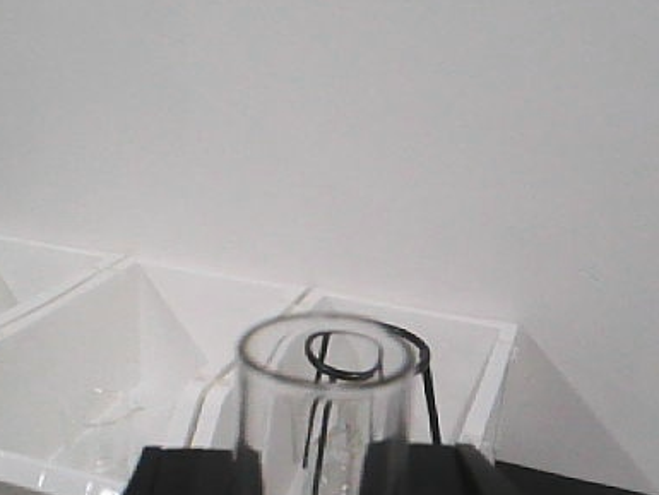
Of the point at 326,384 and point 175,328, which has the smaller depth?
Answer: point at 326,384
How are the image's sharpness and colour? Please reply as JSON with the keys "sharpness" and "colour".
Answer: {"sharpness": "somewhat soft and grainy", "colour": "muted, mostly greys, white and black"}
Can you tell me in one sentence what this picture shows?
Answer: A clear, round-rimmed cylindrical container is held between dark gripper fingers in front of white open compartments, with a black wire ring on legs visible through and behind it, against a plain pale wall.
I want the depth gap: how far behind point 177,446 is point 486,312? [cm]
Answer: 13.0
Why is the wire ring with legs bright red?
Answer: It isn't red; it's black.
